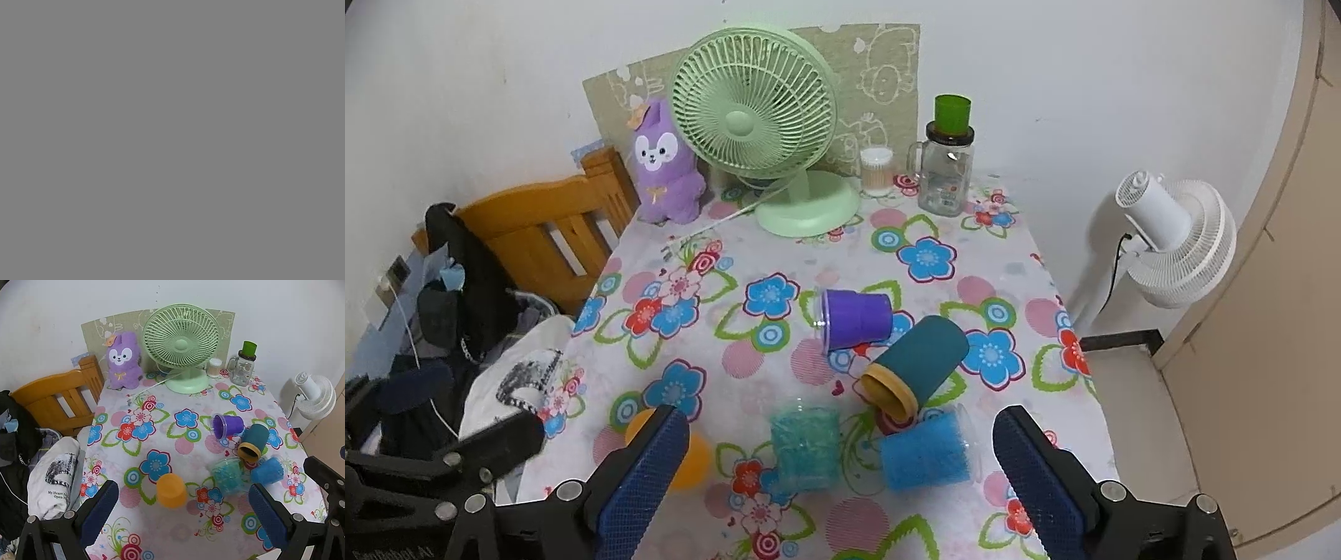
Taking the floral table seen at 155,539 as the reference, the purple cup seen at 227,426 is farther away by 117 millimetres.
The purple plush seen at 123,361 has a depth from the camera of 530 millimetres.
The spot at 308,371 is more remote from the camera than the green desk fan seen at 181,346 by 313 millimetres.
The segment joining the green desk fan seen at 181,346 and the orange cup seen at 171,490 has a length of 352 millimetres.
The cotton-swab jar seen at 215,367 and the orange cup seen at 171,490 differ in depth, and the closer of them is the orange cup.
